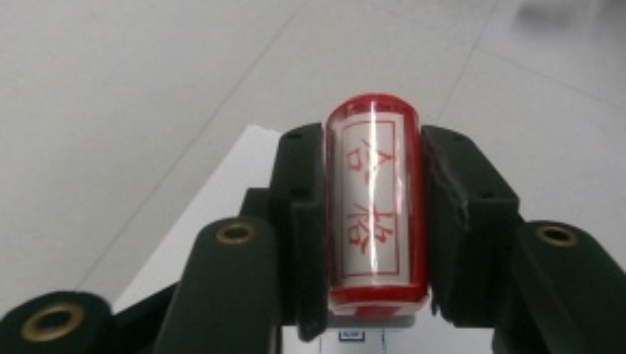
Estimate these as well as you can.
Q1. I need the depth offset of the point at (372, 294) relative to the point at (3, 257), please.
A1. -8.7 centimetres

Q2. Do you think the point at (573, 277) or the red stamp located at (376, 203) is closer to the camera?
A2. The point at (573, 277)

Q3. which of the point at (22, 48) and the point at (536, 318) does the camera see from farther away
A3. The point at (22, 48)

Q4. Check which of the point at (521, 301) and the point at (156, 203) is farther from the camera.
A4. The point at (156, 203)

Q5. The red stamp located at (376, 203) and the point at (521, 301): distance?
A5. 3.7 centimetres

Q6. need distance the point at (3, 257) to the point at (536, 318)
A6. 19.2 centimetres

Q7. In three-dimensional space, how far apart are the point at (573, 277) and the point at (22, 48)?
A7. 26.0 centimetres

